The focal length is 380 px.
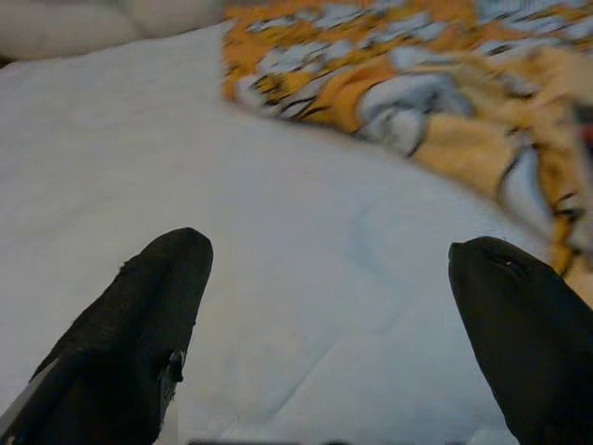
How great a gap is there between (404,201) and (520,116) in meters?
0.17

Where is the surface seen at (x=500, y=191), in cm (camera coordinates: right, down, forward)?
(19.4, -3.2, 36.3)

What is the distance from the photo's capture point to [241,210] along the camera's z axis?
44.0cm

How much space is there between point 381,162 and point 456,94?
116 mm

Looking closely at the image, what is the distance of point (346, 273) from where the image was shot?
35.1 centimetres

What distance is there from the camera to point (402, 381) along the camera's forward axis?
0.28 metres

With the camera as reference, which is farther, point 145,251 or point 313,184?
point 313,184

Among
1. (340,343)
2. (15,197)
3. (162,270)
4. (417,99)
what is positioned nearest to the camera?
(162,270)

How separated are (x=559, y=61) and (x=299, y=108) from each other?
31.7 centimetres

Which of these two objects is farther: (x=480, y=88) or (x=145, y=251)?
(x=480, y=88)

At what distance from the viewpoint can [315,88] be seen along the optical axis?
52.8cm

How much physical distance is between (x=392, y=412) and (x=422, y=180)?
25.3 cm

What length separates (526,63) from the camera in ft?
1.57

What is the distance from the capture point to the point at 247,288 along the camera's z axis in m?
0.35

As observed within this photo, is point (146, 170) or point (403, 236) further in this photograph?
point (146, 170)

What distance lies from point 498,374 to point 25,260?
1.630ft

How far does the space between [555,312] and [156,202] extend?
0.47 meters

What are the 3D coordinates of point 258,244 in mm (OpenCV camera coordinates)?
(-42, 21, 394)

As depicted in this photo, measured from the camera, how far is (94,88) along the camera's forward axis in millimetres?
840

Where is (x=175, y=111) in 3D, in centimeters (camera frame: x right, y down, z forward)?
(-22.2, -20.2, 67.5)

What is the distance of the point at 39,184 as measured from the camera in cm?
55.5

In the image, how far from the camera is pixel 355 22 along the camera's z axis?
2.895ft

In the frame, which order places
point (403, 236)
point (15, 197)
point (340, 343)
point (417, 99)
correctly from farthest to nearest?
point (15, 197)
point (417, 99)
point (403, 236)
point (340, 343)
